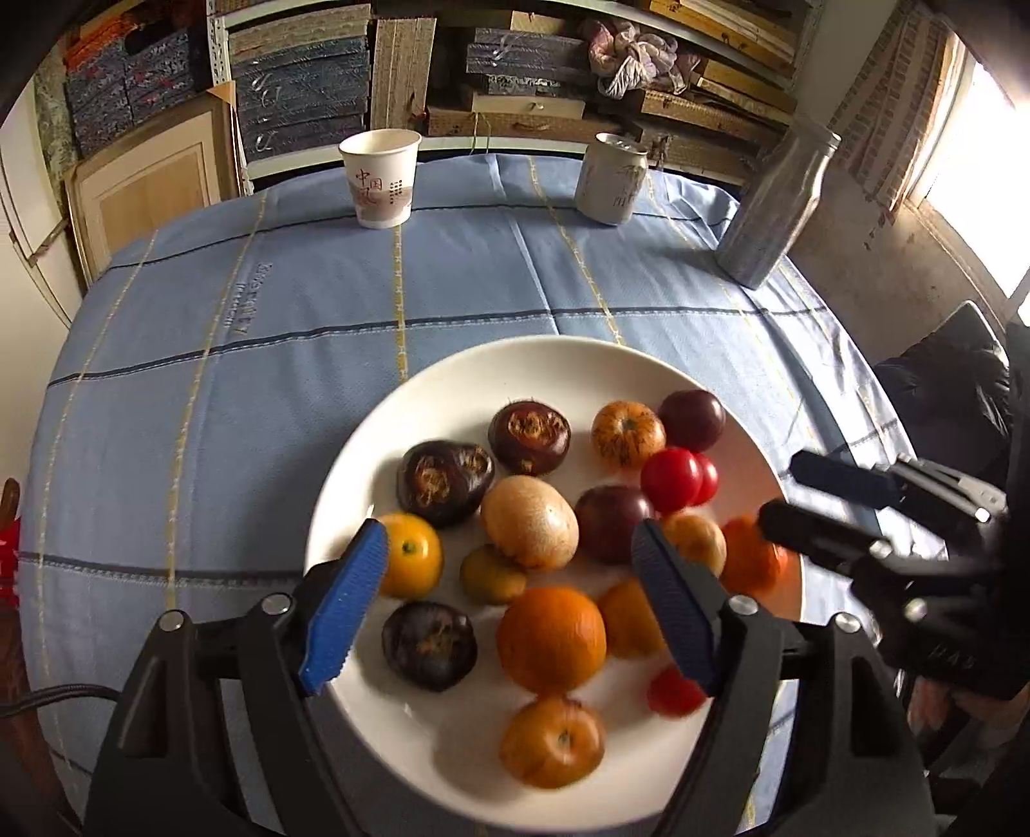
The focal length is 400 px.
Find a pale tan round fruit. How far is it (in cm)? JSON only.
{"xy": [527, 518], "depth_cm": 15.3}
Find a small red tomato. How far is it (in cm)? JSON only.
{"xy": [670, 478], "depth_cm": 17.3}
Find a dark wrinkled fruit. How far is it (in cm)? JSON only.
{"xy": [430, 649], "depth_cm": 13.7}
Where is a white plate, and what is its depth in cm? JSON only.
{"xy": [438, 742], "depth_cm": 12.8}
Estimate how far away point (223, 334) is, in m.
0.239
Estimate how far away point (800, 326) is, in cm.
34.2
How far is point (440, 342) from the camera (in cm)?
25.9
